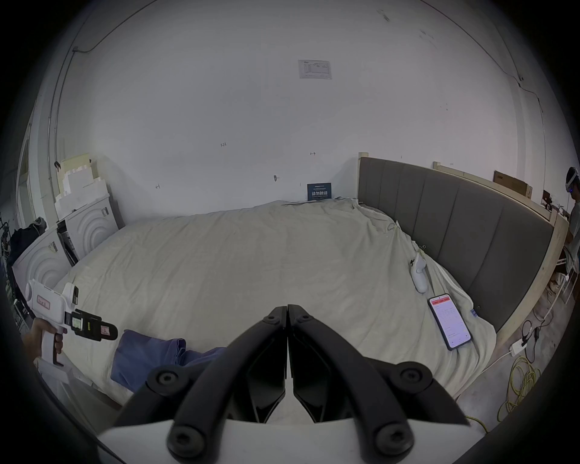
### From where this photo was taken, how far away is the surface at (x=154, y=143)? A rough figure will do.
Depth: 936mm.

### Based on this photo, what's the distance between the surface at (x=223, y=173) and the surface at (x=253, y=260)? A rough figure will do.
Close to 811mm.

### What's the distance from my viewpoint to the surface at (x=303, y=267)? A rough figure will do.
That's 534mm.

